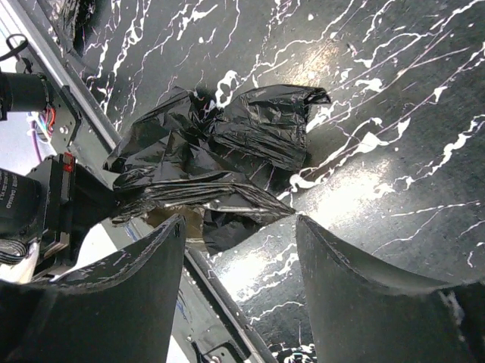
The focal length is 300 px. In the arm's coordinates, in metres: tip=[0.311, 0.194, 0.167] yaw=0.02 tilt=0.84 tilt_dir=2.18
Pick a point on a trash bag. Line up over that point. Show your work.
Trash bag: pixel (167, 165)
Going straight down, the gripper lands at: (332, 175)
Error right in the image ≈ -0.108 m
Error up in the image ≈ 0.015 m
Image right, in the arm's axes = (cos(yaw), sin(yaw)) = (cos(0.02), sin(0.02)) = (1.000, 0.020)
Image up, in the arm's axes = (-sin(yaw), cos(yaw)) = (-0.020, 1.000)
Move = error right × image right + error up × image up = -0.108 × (1.000, 0.020) + 0.015 × (-0.020, 1.000) = (-0.108, 0.013) m
Target = tip + move = (0.311, 0.194) + (-0.108, 0.013) = (0.203, 0.207) m
Distance to move = √((-0.108)² + 0.013²) = 0.109 m
Lined up already (within 0.02 m)? 0.109 ≥ 0.02, so no
